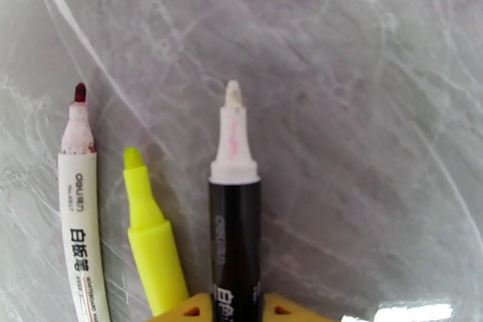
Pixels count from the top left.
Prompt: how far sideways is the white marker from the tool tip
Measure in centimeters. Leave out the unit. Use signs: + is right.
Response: -6.3

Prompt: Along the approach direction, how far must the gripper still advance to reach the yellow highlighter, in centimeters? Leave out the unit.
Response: 0.8

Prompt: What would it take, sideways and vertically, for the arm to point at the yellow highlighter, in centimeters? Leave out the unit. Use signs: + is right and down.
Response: -3.1, -1.9

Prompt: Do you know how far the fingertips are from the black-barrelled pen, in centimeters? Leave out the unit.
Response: 3.3

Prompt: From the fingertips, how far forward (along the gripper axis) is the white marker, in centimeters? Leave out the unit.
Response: 1.3

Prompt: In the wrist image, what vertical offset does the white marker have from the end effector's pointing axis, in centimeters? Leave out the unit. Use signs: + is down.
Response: -1.0

